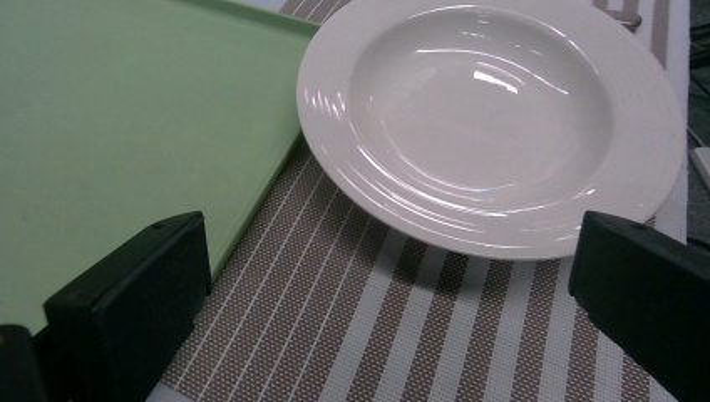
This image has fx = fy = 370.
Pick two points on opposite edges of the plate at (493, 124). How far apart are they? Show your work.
True size ≈ 20.4 cm
Opposite edges: (303, 129), (684, 129)
Size in pixels = 684 - 303 = 381 px
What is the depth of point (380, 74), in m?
0.239
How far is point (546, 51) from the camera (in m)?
0.240
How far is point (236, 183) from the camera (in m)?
0.217
